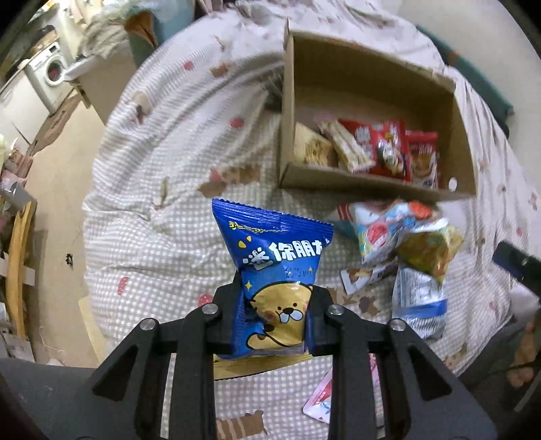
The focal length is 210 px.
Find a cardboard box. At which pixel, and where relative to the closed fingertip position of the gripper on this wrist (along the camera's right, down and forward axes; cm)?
(369, 188), offset (10.7, -6.6, 7.8)

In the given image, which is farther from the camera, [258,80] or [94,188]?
[258,80]

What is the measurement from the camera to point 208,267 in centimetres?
20.7

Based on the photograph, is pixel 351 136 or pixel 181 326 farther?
pixel 351 136

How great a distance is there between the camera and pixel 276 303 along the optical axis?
8.8cm

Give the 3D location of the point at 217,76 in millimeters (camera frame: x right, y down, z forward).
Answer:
(-98, -252, 304)

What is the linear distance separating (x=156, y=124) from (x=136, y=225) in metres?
0.168

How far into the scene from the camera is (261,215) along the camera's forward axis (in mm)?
106

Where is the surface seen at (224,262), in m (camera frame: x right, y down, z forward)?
(-0.050, 0.047, 0.210)

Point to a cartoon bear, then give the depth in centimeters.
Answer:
(282, 313), 8.6 centimeters

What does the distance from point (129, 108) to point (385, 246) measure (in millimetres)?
392

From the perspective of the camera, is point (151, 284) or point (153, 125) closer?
point (151, 284)

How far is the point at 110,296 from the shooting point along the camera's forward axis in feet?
0.511

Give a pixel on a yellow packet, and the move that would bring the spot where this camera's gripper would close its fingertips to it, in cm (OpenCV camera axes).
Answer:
(257, 367), offset (-0.7, 4.3, -4.3)

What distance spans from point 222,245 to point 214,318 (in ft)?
0.474

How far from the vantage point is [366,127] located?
0.240 m

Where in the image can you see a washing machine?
(51,73)

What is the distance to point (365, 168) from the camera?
0.726 feet

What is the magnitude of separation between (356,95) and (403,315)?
0.332 meters

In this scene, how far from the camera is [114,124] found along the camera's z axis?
0.749 ft

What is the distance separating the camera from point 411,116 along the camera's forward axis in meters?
0.289
